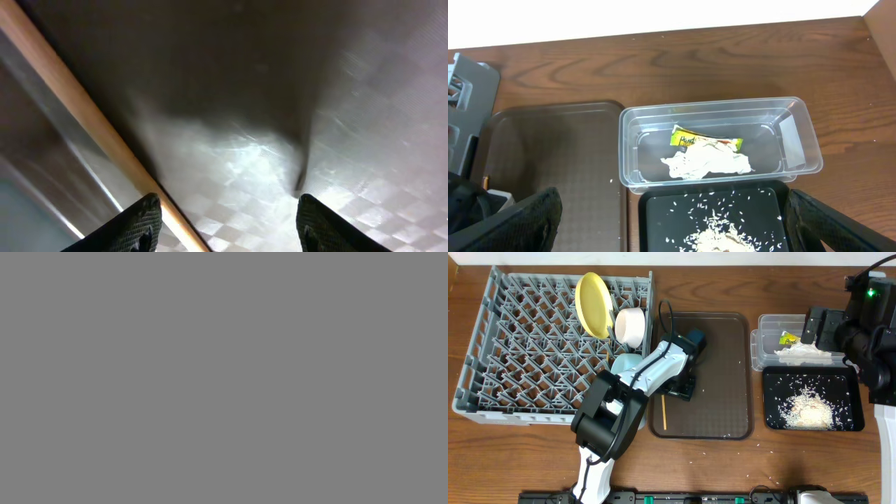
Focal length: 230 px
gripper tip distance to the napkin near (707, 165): 0.343 m
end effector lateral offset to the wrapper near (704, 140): 0.063 m right
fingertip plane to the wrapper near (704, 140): 0.317 m
